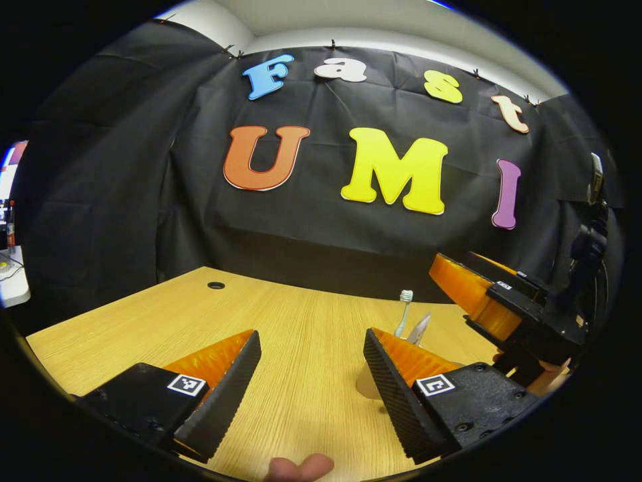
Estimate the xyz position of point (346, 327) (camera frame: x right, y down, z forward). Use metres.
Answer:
(0.059, 0.226, 0.453)

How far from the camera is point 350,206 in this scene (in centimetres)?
67.1

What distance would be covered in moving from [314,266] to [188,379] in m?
0.635

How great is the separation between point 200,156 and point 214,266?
46.4cm

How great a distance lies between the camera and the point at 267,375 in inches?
9.44

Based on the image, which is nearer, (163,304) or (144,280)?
(163,304)

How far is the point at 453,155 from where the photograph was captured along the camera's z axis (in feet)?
1.979

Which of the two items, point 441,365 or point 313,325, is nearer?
point 441,365

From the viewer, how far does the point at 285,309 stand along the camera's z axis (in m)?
0.495

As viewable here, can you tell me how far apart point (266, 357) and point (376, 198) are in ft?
1.939

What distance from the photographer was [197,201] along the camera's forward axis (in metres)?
0.650

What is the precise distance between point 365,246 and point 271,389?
54.7cm

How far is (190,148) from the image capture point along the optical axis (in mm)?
604

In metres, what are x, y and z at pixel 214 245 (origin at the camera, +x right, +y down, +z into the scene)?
(-0.377, 0.016, 0.690)

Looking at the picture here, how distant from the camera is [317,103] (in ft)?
2.107

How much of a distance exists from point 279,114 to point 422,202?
0.624 meters

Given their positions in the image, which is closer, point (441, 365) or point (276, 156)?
point (441, 365)

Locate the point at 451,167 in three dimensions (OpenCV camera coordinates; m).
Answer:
(0.459, -0.294, 0.609)

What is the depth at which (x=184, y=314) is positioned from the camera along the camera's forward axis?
0.340 metres

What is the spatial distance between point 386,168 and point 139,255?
89.3cm

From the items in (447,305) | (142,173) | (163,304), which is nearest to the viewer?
(163,304)

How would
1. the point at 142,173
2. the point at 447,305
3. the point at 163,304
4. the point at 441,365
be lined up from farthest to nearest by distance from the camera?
1. the point at 447,305
2. the point at 142,173
3. the point at 163,304
4. the point at 441,365

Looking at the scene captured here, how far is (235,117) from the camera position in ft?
2.155
